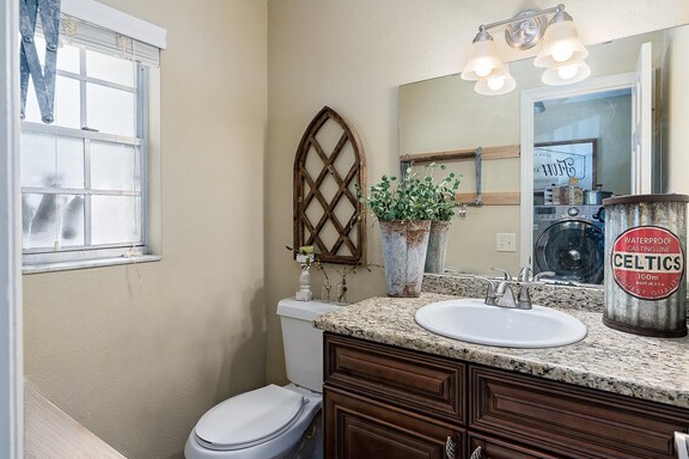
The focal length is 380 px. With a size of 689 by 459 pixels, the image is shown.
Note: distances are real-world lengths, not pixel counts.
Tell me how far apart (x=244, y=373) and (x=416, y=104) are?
1.68 meters

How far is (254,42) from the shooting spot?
2.17 metres

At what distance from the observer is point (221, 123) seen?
2.01 meters

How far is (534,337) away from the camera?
1.28 meters

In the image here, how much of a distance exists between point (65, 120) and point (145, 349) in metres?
1.01

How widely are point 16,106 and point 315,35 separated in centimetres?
196

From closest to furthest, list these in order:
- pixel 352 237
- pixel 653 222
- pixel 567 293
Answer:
1. pixel 653 222
2. pixel 567 293
3. pixel 352 237

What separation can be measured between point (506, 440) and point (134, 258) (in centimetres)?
157

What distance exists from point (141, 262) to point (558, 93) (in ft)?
6.03

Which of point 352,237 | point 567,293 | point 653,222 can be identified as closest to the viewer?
point 653,222

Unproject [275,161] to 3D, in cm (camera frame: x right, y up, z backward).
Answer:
(-40, 39, -224)

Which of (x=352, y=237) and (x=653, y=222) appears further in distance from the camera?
(x=352, y=237)

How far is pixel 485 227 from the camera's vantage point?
1572 mm

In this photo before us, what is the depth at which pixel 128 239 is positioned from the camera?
177 cm

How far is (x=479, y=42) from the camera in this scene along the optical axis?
148 centimetres

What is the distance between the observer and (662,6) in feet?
3.97

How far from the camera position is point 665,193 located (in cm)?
121

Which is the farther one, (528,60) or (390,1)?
(390,1)

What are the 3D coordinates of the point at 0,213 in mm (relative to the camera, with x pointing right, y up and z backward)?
(-267, 13, -307)

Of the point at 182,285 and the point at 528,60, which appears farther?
the point at 182,285

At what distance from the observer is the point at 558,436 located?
903mm

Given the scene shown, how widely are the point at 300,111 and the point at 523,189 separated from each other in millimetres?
1239

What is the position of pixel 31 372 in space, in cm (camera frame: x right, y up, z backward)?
(-111, -51, -142)
